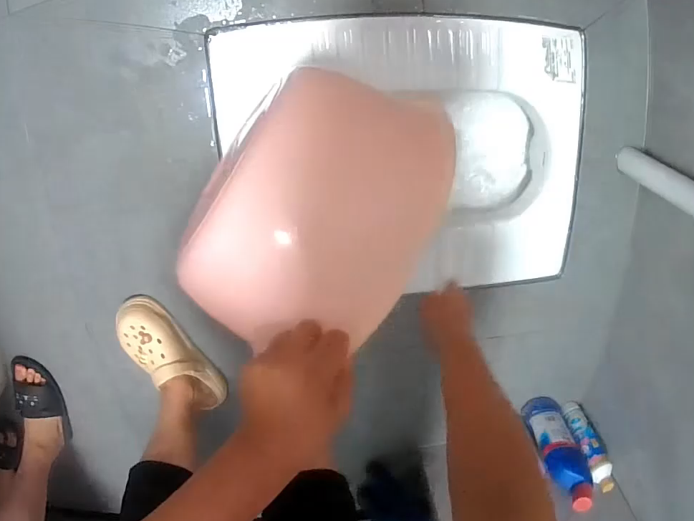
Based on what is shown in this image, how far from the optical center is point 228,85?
1.788ft

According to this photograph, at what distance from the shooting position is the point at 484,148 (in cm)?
71.9

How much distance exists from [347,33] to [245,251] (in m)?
0.379

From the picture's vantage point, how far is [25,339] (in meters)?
0.662

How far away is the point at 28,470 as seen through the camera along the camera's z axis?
1.961ft

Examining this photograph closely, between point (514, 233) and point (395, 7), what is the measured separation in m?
0.404

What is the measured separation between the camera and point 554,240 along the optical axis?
0.714 metres

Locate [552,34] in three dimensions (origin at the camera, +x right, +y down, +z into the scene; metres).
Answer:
(0.321, -0.341, 0.555)

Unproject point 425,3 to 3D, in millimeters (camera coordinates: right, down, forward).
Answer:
(114, -348, 520)

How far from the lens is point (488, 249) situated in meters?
0.706

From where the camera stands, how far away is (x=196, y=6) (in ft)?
1.596

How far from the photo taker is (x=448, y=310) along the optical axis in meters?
0.466

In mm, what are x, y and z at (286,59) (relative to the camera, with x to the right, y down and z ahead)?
(-76, -269, 540)

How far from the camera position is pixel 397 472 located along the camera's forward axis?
2.845 feet

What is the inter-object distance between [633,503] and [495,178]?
70.1 cm
